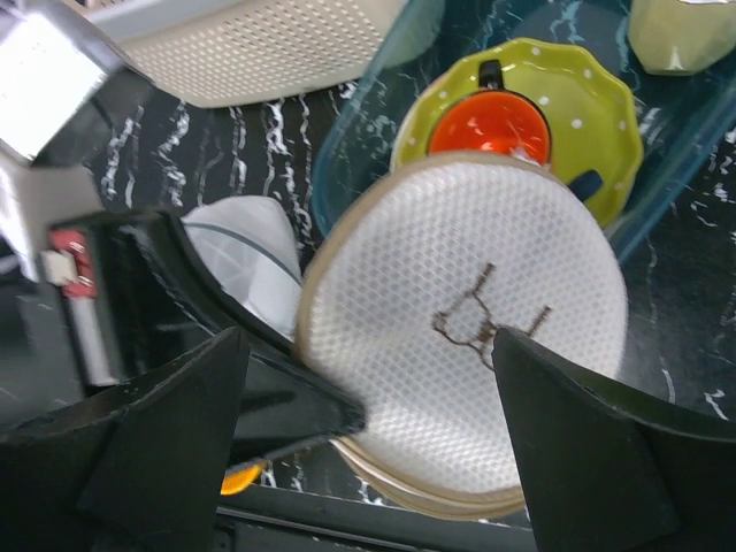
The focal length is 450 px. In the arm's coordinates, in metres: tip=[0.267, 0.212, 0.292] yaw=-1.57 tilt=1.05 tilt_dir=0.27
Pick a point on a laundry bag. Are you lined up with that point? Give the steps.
Laundry bag: at (460, 334)
Where the gripper would land, going straight down: (416, 338)
Error right in the picture ≈ 0.015 m
Error up in the picture ≈ 0.001 m
Picture right, in the arm's axes = (cos(yaw), sin(yaw)) = (cos(-1.57), sin(-1.57)) = (0.001, -1.000)
Picture up, in the arm's axes = (-sin(yaw), cos(yaw)) = (1.000, 0.001)
Move = error right · picture right + error up · picture up = 0.015 · (0.001, -1.000) + 0.001 · (1.000, 0.001) = (0.001, -0.015) m
New position = tip + move = (0.267, 0.212) + (0.001, -0.015) = (0.268, 0.197) m
Distance to move = √(0.001² + (-0.015)²) = 0.015 m
Lined up (within 0.02 m)? 0.015 < 0.02, so yes
